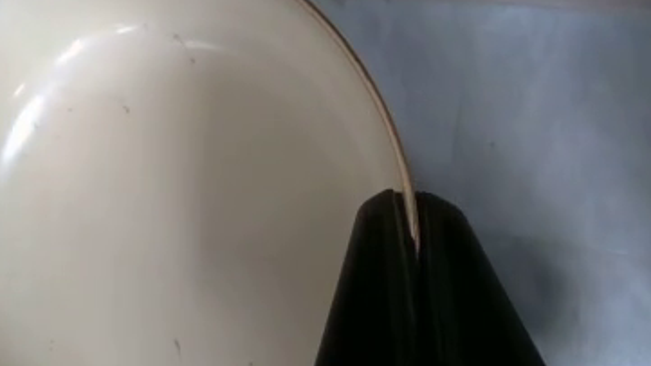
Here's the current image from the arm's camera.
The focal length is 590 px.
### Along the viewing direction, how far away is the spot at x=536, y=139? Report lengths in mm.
approximately 690 millimeters

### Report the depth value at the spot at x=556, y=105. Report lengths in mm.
approximately 681 millimeters

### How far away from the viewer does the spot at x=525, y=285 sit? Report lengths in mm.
approximately 701 millimeters

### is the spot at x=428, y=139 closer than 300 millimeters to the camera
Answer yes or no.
no

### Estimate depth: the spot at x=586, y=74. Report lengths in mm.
approximately 668 millimeters

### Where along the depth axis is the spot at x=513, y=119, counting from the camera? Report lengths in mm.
approximately 698 millimeters

